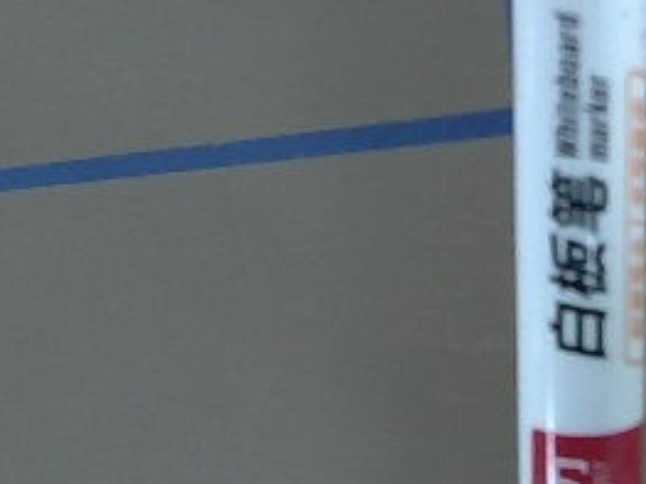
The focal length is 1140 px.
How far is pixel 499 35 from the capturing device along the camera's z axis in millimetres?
406

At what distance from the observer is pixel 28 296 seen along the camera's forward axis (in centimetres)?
52.7

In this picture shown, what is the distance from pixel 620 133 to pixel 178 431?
38.8 cm

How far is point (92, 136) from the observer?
50.1cm

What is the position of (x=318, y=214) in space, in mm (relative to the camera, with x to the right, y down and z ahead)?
(-2, -11, 451)

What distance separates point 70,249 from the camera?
1.684ft

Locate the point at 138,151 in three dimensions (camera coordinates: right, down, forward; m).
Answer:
(-0.075, -0.038, 0.490)

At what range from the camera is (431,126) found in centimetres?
42.4

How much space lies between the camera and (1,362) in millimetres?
539

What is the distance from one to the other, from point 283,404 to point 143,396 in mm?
68

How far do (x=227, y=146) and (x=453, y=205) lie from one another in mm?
100

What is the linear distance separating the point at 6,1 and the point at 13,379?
0.546ft

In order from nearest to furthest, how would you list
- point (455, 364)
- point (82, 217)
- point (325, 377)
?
point (455, 364) → point (325, 377) → point (82, 217)

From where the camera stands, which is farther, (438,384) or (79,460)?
(79,460)

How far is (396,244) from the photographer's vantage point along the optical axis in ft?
1.429

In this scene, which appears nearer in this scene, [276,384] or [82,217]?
[276,384]

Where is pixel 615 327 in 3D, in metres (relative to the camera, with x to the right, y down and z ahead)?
(0.035, 0.010, 0.133)

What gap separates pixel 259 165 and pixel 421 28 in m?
0.088

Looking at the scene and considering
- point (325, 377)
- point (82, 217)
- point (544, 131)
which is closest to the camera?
point (544, 131)

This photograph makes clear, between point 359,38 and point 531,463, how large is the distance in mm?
312

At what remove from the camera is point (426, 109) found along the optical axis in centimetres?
42.4

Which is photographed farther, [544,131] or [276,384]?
[276,384]

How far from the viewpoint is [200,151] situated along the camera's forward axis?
474 millimetres
